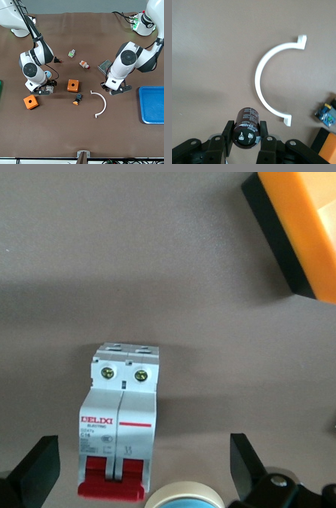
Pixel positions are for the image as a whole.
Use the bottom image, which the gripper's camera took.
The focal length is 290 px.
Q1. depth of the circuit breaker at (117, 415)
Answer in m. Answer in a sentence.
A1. The circuit breaker at (117, 415) appears at a camera distance of 0.137 meters.

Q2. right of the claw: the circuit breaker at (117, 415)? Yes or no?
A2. no

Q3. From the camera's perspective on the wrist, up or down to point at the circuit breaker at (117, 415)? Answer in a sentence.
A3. Going by the hand-eye camera, the hand must shift toward the circuit breaker at (117, 415) up.

